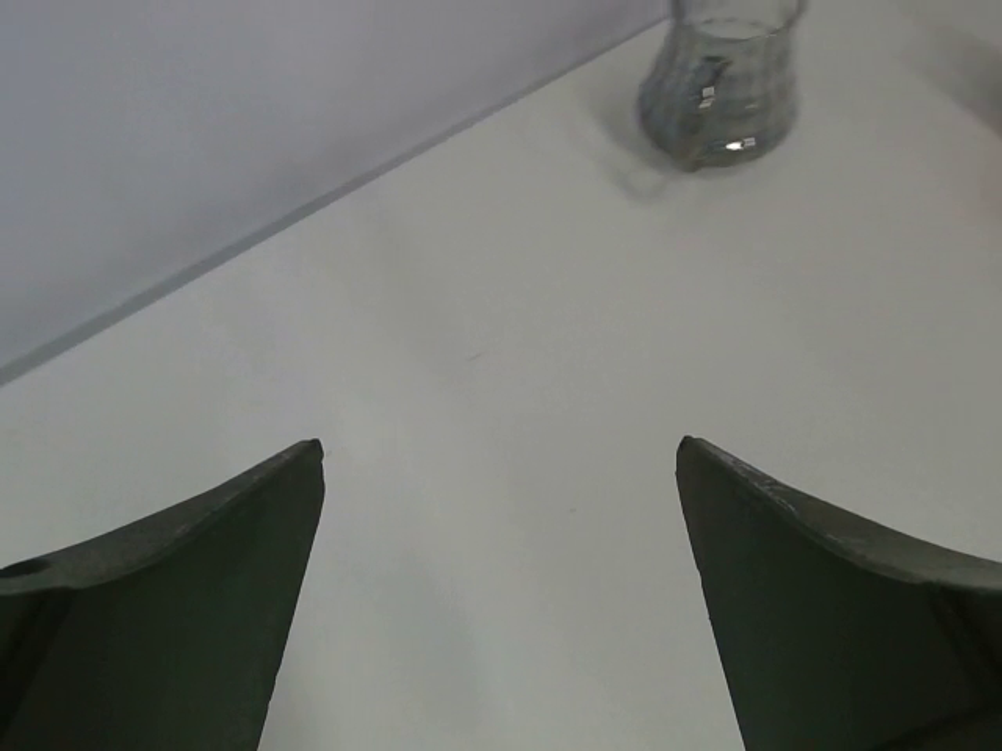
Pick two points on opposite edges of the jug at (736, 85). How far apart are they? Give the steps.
Actual size ≈ 10.3 cm
Opposite edges: (642, 85), (794, 85)
Size in pixels = 794 - 642 = 152 px
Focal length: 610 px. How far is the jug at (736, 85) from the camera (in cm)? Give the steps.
Depth = focal length × actual size / size in pixels = 610 × 10.3 / 152 = 41.3 cm
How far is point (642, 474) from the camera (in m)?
0.340
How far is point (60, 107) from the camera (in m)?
0.332
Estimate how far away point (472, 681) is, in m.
0.305
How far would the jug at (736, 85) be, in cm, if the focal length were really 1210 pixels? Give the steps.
Depth = focal length × actual size / size in pixels = 1210 × 10.3 / 152 = 82.0 cm
